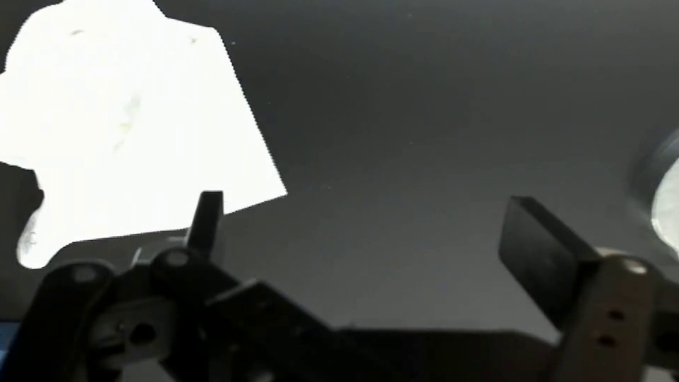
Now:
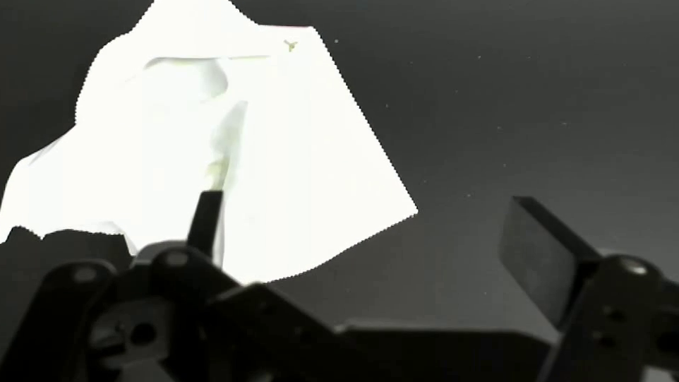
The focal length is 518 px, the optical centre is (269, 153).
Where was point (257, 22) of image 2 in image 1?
[167, 16]
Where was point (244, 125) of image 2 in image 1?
[148, 98]
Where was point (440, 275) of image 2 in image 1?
[299, 248]
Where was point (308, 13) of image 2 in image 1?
[211, 14]
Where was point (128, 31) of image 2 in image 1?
[56, 3]
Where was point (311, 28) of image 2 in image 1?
[212, 29]
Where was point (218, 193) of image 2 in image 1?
on the gripper
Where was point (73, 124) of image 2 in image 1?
[2, 70]
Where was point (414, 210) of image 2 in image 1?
[284, 192]
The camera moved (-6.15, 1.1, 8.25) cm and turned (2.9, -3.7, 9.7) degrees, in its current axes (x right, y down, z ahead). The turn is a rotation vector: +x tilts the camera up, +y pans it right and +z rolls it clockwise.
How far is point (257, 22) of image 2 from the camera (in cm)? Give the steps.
In image 1: (167, 16)
Lens distortion: small
With the camera's turn undone = (167, 16) rotated by (-2.9, 3.7, -9.7) degrees = (183, 61)
Parallax in x = 183 − 257 = -74 px
Pixels from centre = 183 − 269 = -86 px
Depth = (focal length × move right − pixels from centre × move ahead) ÷ parallax = (518 × (-6.15) − (-86) × 8.25) ÷ (-74) = (-3185.7 − (-709.5)) ÷ (-74) = -2476.2 ÷ (-74) = 33.5 cm
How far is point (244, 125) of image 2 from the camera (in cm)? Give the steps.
In image 1: (148, 98)
Lens distortion: small
With the camera's turn undone = (148, 98) rotated by (-2.9, 3.7, -9.7) degrees = (178, 143)
Parallax in x = 178 − 244 = -66 px
Pixels from centre = 178 − 269 = -91 px
Depth = (focal length × move right − pixels from centre × move ahead) ÷ parallax = (518 × (-6.15) − (-91) × 8.25) ÷ (-66) = (-3185.7 − (-750.75)) ÷ (-66) = -2434.95 ÷ (-66) = 36.9 cm
